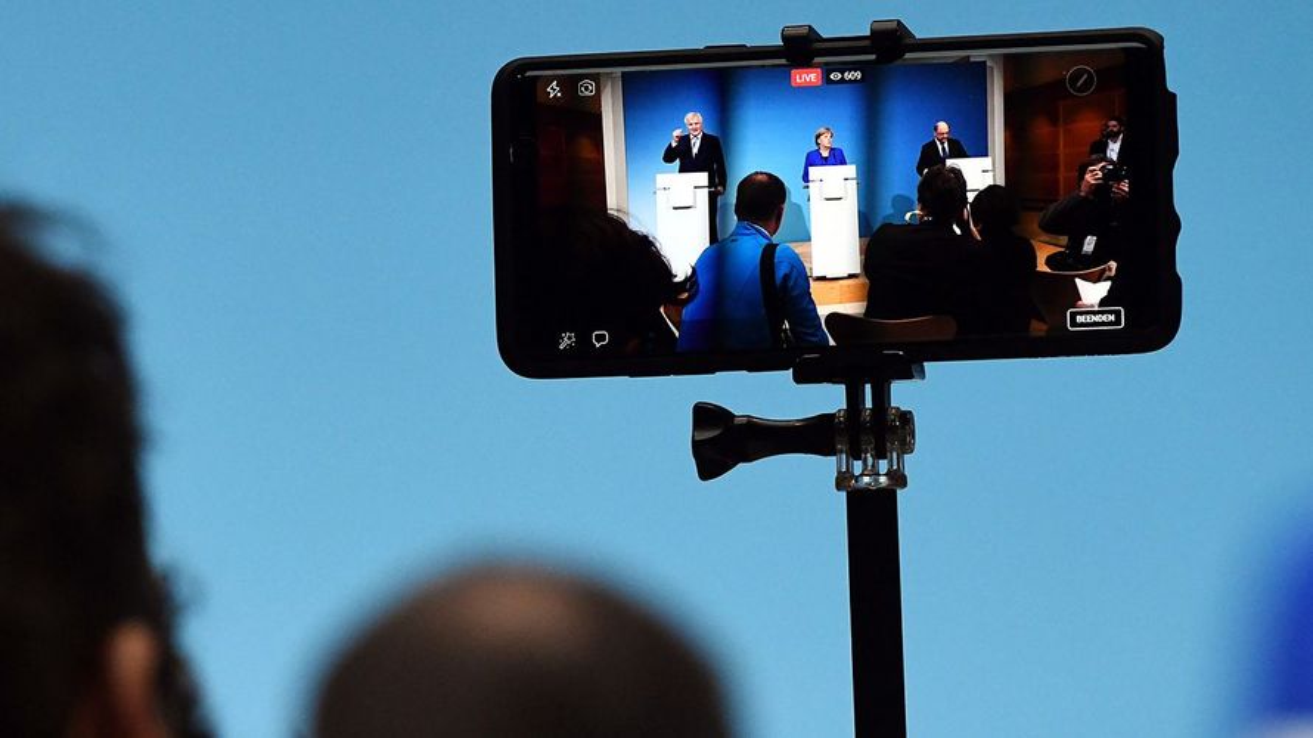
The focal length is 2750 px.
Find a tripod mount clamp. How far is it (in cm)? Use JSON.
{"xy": [822, 434], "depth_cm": 63.8}
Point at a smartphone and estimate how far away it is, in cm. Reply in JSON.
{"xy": [834, 205], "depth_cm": 64.8}
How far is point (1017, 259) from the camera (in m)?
0.647
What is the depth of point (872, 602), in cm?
62.8
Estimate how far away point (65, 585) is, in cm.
36.1
